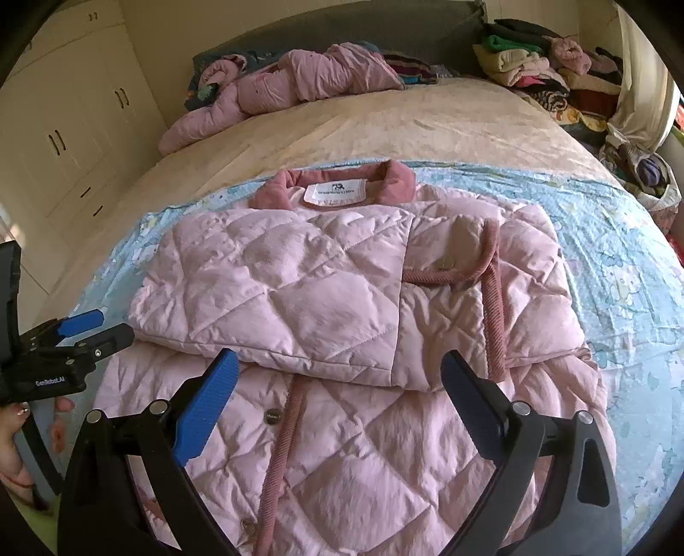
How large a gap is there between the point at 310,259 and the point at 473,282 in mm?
128

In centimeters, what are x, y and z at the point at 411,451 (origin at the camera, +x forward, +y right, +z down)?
(13.8, 4.6, 10.9)

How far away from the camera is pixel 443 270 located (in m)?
0.189

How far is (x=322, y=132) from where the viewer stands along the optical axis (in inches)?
25.39

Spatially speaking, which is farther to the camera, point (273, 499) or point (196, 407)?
point (273, 499)

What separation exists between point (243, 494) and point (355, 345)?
145 mm

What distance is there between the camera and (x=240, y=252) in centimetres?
23.6

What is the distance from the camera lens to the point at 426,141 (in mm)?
502

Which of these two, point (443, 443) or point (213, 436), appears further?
point (213, 436)

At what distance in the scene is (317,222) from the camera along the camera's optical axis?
0.792 feet

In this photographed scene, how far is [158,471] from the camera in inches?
1.56

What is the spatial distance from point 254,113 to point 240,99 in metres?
0.115

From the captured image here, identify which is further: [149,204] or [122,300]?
[149,204]

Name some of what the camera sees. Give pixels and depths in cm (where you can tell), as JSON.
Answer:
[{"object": "pink quilted jacket", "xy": [342, 300], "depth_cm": 18.7}, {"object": "light blue cartoon sheet", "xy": [620, 278]}, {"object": "corduroy placket", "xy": [284, 432], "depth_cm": 16.8}]

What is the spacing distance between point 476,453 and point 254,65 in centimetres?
175.4

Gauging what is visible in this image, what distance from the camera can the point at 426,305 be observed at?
180 mm

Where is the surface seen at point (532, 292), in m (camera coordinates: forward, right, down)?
(0.179, 0.163, 0.010)

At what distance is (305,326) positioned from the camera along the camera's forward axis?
18.4 centimetres
